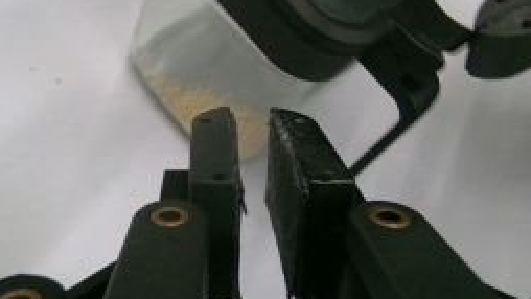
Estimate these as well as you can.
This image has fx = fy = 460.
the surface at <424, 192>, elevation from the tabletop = 0.0 cm.
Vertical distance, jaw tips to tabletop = 7.0 cm.
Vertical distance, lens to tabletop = 16.2 cm.
